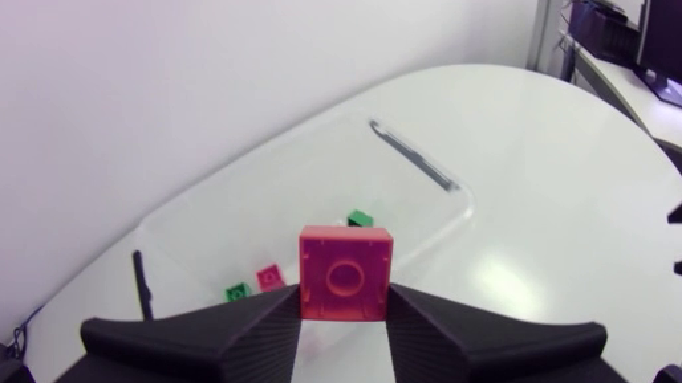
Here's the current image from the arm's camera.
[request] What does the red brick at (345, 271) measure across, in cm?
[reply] Probably around 3.0 cm.
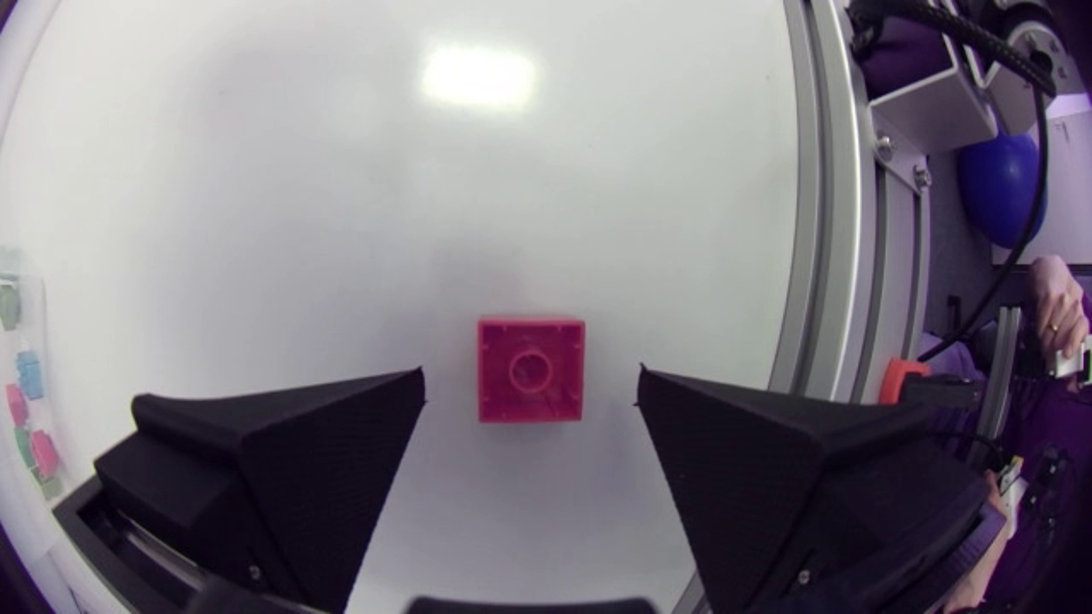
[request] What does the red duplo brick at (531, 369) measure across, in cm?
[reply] Probably around 3.2 cm.
